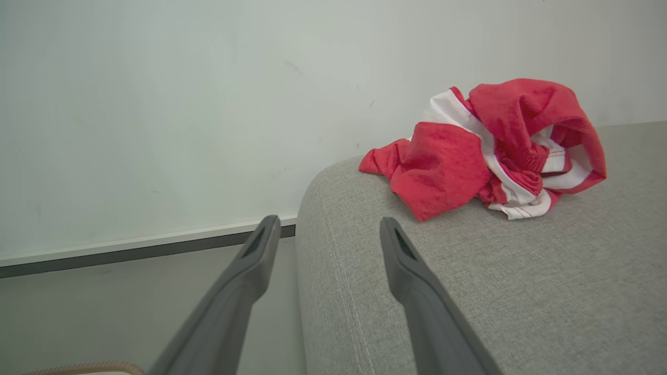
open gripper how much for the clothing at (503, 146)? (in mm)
Maybe 104 mm.

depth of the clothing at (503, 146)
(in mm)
I'd estimate 201 mm.

